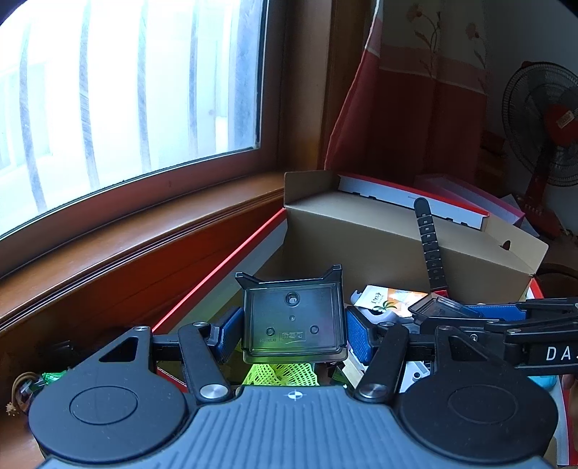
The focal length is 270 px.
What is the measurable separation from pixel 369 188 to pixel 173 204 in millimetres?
361

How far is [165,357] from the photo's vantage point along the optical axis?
88 mm

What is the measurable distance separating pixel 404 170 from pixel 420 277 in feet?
1.428

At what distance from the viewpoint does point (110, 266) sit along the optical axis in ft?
0.829

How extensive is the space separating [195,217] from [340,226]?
0.627ft

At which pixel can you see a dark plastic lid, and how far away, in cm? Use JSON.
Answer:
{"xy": [293, 319], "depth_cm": 14.1}

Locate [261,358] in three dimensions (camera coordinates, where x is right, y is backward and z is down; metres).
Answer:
(-0.018, -0.131, 0.058)

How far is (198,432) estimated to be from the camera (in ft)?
0.142

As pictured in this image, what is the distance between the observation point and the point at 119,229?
30.7 cm

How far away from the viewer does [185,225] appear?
12.99 inches

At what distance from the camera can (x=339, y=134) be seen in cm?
46.0

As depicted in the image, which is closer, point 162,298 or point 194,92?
point 162,298

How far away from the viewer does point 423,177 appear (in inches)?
24.16

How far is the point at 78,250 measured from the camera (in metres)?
0.260

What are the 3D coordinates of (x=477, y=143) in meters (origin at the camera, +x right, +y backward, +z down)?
(0.496, -0.583, -0.283)

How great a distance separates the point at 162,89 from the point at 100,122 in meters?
0.139

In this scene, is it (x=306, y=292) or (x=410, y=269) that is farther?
(x=410, y=269)

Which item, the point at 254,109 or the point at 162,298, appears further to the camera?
the point at 254,109
